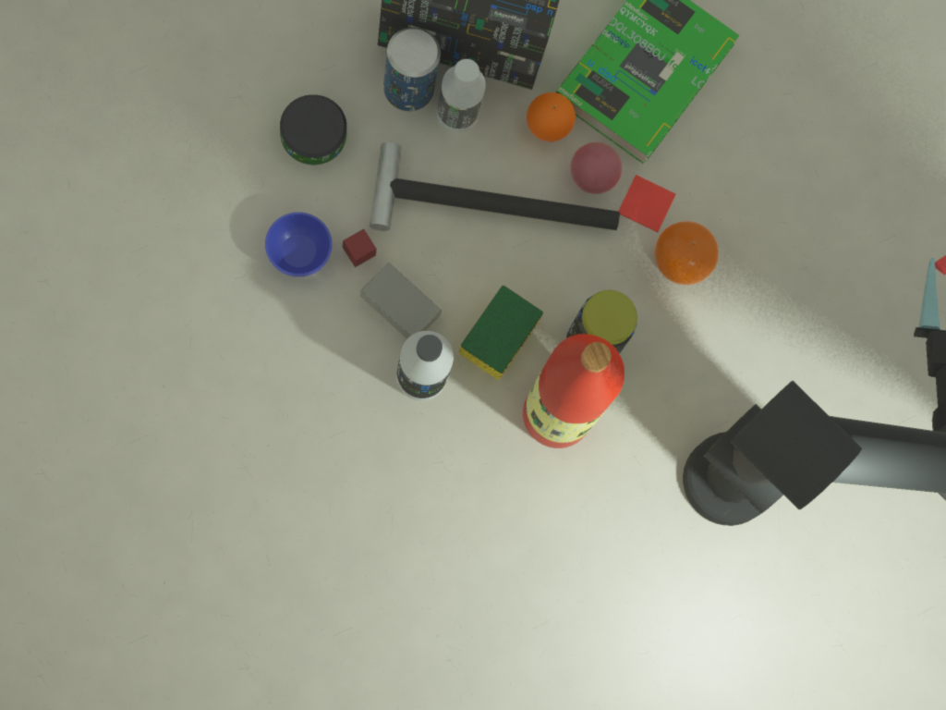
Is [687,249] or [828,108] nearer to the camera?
[687,249]

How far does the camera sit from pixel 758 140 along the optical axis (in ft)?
7.525

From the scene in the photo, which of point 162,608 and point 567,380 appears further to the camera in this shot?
point 162,608

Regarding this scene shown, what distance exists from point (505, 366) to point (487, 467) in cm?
12.7

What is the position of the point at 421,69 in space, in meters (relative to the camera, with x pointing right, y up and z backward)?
(-0.063, 0.350, -2.143)

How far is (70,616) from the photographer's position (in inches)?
81.48

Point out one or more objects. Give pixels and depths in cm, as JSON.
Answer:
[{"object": "bottle", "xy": [461, 96], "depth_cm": 215.3}, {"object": "jar", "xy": [607, 318], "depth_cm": 207.6}]

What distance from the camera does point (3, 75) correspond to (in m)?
2.220

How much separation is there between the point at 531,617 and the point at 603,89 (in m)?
0.683

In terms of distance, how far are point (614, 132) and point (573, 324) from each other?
0.274 m

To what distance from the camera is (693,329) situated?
7.297 feet

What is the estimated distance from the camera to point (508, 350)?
7.065 ft

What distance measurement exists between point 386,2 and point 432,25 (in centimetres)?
6.7

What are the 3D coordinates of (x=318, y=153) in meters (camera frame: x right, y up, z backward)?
(-0.195, 0.253, -2.197)

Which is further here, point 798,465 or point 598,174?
point 598,174

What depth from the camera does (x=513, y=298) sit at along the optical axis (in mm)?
2170

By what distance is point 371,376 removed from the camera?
2.171 meters

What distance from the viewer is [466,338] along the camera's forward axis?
84.73 inches
